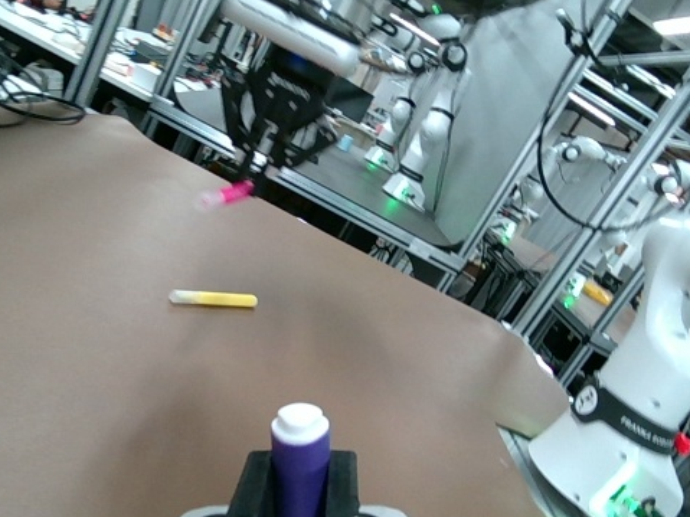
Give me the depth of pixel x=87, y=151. approximately 102.7cm
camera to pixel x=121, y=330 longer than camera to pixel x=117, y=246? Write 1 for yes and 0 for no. 0
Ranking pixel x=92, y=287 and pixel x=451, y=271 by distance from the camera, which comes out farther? pixel x=451, y=271
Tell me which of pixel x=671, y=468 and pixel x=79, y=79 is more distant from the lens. pixel x=79, y=79
